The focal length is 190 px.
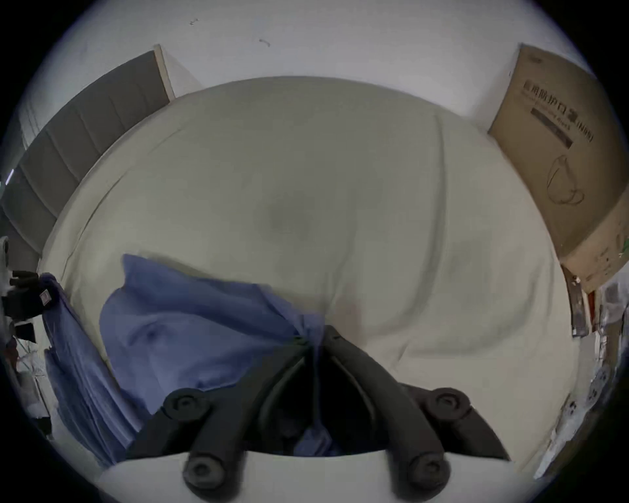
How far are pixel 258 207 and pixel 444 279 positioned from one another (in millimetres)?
172

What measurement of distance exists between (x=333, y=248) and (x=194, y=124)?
15.74 inches

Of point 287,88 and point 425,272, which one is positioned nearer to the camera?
point 425,272

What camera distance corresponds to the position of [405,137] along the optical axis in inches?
9.44

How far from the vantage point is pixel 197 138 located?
0.239m

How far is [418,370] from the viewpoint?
0.322ft

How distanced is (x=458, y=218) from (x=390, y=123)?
0.216 meters

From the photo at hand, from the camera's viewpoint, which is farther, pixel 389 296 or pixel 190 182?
pixel 190 182

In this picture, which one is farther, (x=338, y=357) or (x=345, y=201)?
(x=345, y=201)

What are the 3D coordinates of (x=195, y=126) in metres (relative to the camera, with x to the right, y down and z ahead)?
(-0.241, -0.253, 0.269)

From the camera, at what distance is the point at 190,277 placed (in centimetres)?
12.6

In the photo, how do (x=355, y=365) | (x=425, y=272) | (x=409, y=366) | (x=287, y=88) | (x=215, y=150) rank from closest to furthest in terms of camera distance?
(x=355, y=365) < (x=409, y=366) < (x=425, y=272) < (x=215, y=150) < (x=287, y=88)

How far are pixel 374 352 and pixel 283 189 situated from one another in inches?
6.15

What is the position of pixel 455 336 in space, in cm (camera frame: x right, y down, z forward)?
(11.0, 6.6, 10.7)

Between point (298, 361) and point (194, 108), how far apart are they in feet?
2.097

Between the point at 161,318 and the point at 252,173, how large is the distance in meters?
0.164

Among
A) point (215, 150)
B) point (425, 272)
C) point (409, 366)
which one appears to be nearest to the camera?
point (409, 366)

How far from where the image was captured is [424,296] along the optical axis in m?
0.123

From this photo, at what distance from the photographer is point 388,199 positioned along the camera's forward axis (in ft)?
0.547

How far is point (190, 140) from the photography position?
0.779ft

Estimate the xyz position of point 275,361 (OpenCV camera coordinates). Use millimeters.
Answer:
(-17, 48, 71)

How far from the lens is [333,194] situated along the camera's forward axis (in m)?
0.168

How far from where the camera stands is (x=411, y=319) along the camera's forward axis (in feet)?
0.380
